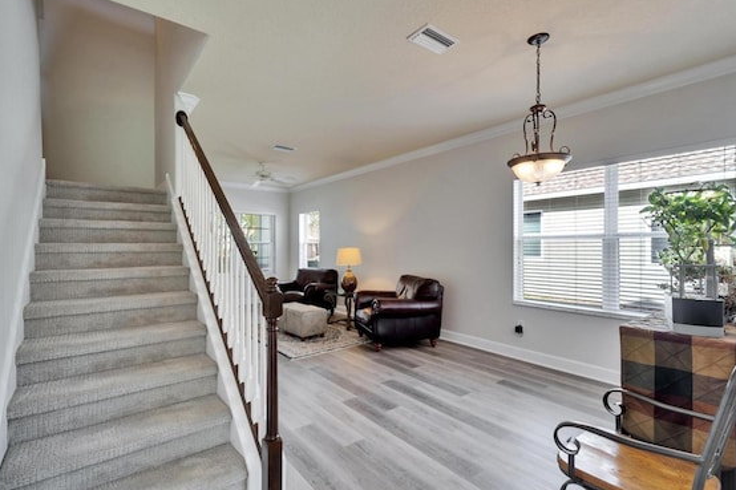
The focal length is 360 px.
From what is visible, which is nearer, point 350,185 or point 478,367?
point 478,367

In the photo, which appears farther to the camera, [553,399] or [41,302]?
[553,399]

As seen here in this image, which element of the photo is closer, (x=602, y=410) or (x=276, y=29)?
(x=276, y=29)

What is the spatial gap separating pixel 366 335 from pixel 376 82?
331 centimetres

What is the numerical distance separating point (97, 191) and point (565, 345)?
4.96m

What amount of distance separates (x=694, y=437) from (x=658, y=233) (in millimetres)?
2254

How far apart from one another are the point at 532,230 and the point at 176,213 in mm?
3783

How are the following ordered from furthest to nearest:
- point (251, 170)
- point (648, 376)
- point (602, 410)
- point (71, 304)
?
point (251, 170) → point (602, 410) → point (71, 304) → point (648, 376)

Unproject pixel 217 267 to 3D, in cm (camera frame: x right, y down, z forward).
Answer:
(-105, 16, 248)

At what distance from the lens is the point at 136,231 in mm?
3114

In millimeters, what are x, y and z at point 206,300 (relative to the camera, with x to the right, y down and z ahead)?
(-1158, 400, 2550)

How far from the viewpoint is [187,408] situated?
6.60 feet

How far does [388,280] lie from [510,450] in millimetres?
3799

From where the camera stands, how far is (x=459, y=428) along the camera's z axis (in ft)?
8.71

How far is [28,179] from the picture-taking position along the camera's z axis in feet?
7.75

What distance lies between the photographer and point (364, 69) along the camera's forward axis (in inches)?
119

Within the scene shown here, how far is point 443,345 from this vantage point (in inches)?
189

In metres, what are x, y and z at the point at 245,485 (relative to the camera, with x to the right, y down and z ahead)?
(-0.62, 1.22, 1.79)

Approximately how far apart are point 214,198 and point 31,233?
1.27m

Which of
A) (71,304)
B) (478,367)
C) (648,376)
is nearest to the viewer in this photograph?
(648,376)

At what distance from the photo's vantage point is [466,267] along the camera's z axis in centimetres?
482

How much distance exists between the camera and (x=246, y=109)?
387 cm

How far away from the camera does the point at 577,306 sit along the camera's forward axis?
3839mm
